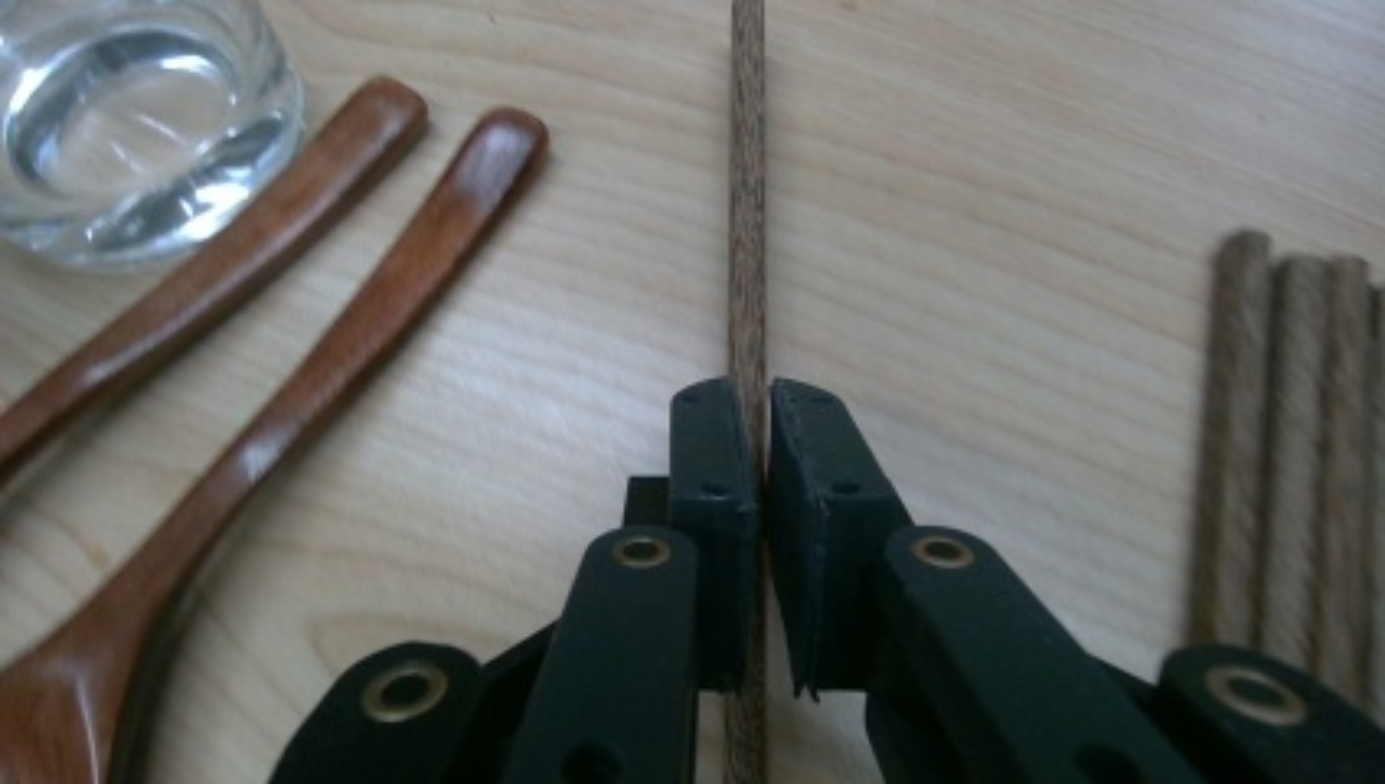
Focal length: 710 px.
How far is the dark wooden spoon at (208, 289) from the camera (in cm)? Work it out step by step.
True size ≈ 1.3 cm
Edge pixels: (183, 262), (229, 312)
Size in the image = √((229 − 183)² + (312 − 262)²) = 68 px
Depth = focal length × true size ÷ size in the image = 710 × 1.3 ÷ 68 = 13.6 cm
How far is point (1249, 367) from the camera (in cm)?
11.9
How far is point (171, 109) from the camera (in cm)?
14.5
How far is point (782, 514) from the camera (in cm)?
8.7
